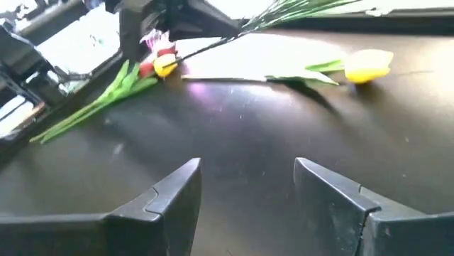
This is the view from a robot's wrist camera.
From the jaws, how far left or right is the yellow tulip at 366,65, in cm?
right: 13.4 cm

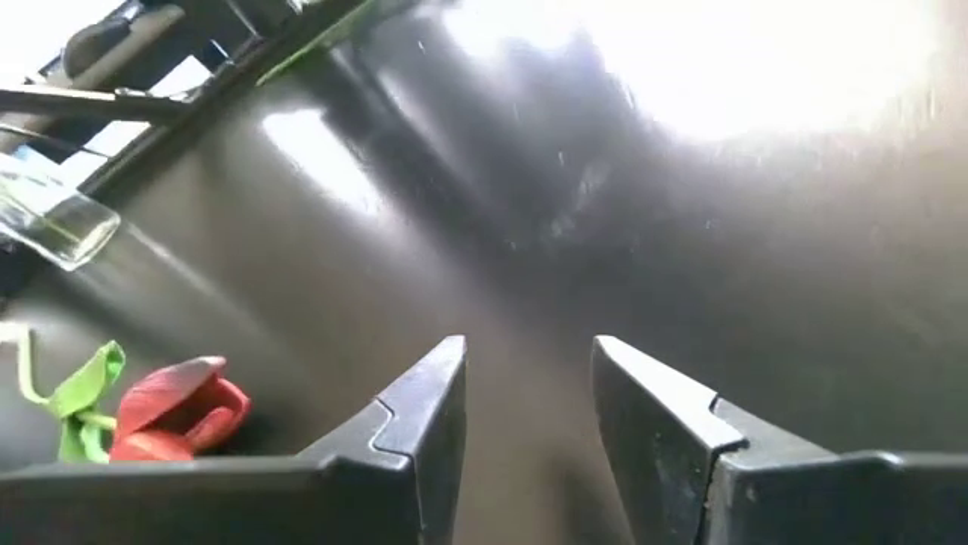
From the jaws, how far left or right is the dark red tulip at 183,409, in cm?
left: 11.9 cm

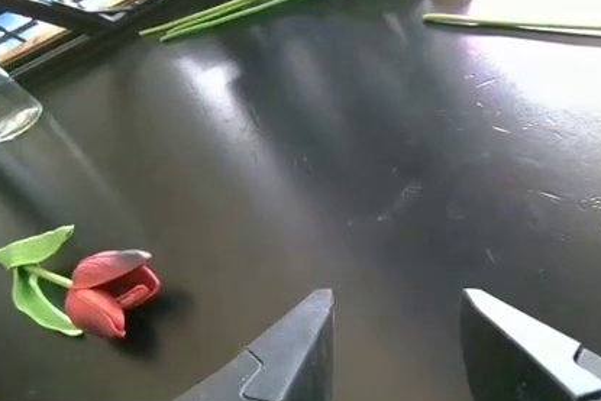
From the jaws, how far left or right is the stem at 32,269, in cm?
left: 21.7 cm

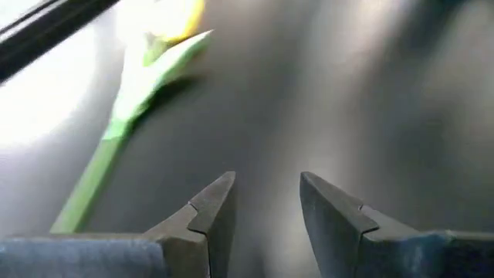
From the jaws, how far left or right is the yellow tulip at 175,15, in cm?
left: 7.6 cm

